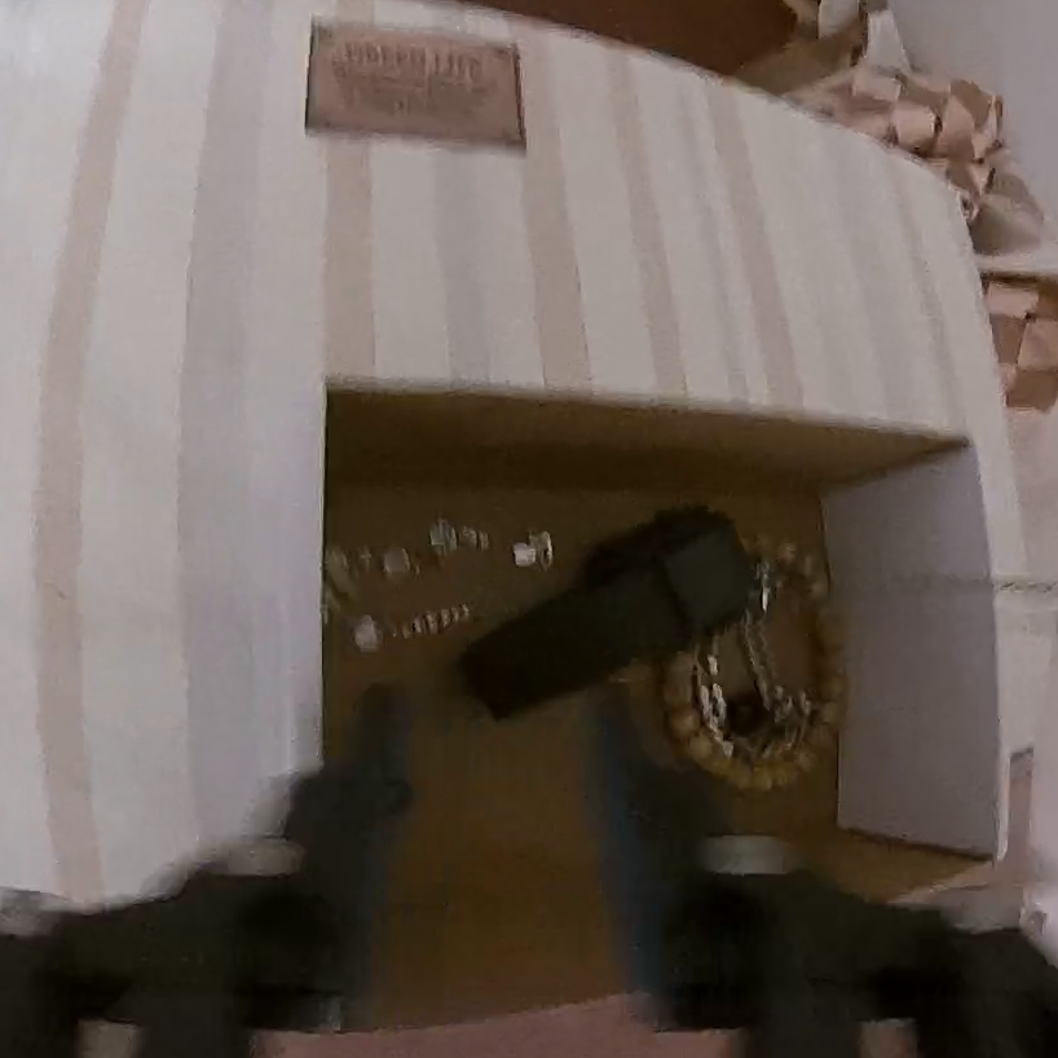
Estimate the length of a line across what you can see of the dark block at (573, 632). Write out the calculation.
Physical span ≈ 7.6 cm
Edge pixels: (465, 687), (746, 547)
Span in pixels = √((746 − 465)² + (687 − 547)²) = 314 px
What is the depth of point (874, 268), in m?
0.291
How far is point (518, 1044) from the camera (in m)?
0.190
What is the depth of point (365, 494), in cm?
20.6
